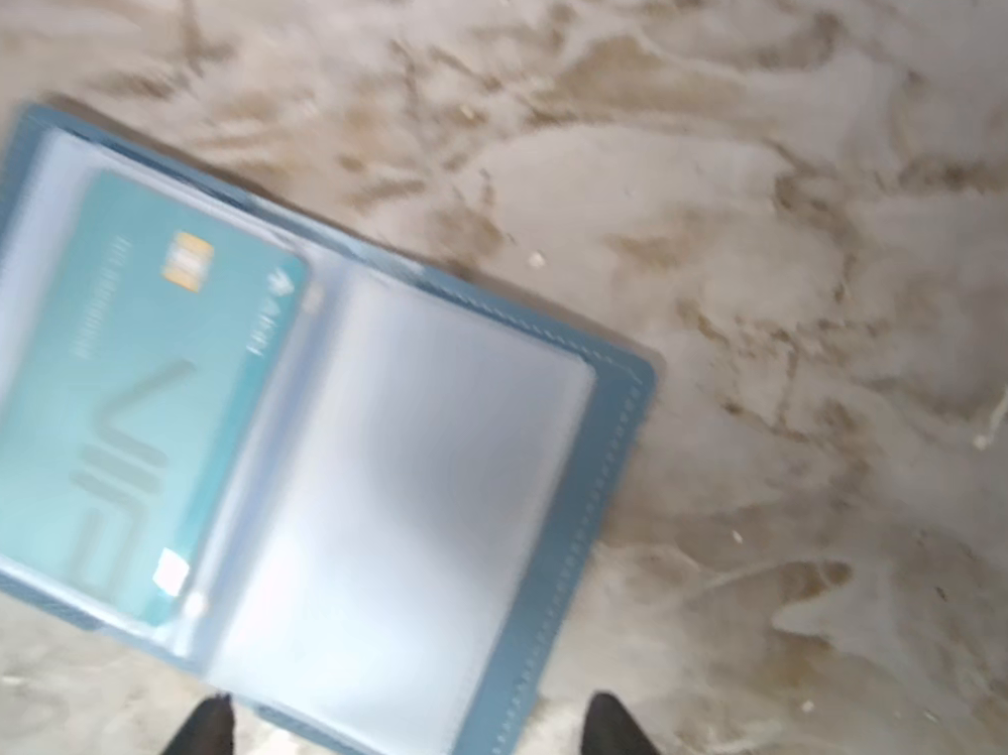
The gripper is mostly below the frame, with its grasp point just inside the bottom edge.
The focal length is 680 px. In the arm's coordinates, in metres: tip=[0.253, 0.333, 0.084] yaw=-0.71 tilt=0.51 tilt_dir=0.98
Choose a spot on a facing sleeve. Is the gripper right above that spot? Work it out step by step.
Facing sleeve: at (400, 503)
Where the gripper would land: (430, 601)
Offset right in the image ≈ -0.007 m
Offset up in the image ≈ 0.020 m
Image right, in the arm's axes = (cos(yaw), sin(yaw)) = (cos(-0.71), sin(-0.71)) = (0.758, -0.652)
Image up, in the arm's axes = (-sin(yaw), cos(yaw)) = (0.652, 0.758)
Move = offset right × image right + offset up × image up = -0.007 × (0.758, -0.652) + 0.020 × (0.652, 0.758) = (0.008, 0.020) m
Target = tip + move = (0.253, 0.333) + (0.008, 0.020) = (0.261, 0.353) m
Distance to move = √(0.008² + 0.020²) = 0.022 m
Lined up (within 0.02 m)? 0.022 ≥ 0.02, so no
